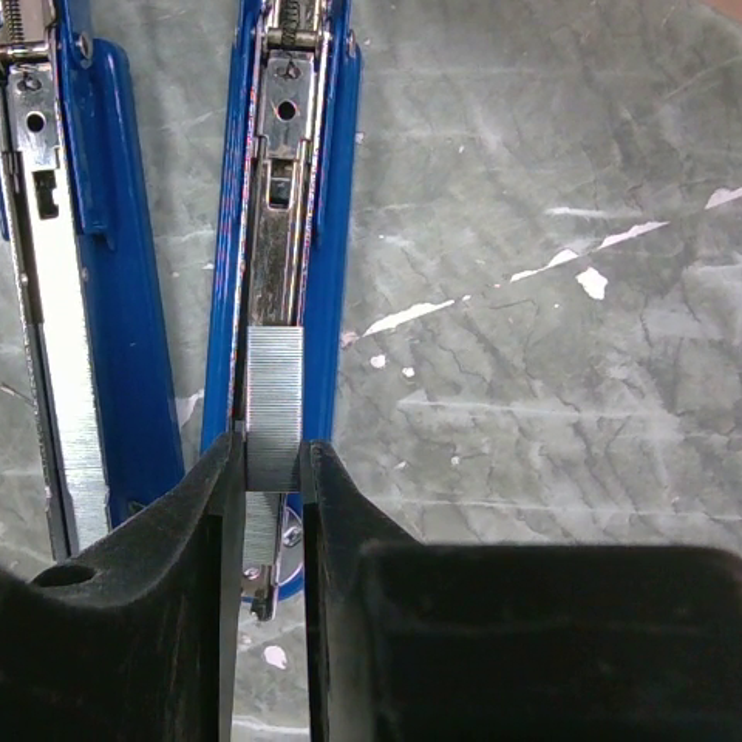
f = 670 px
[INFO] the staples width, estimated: 0.5 inches.
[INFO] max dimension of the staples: 1.5 inches.
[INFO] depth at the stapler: 6.6 inches.
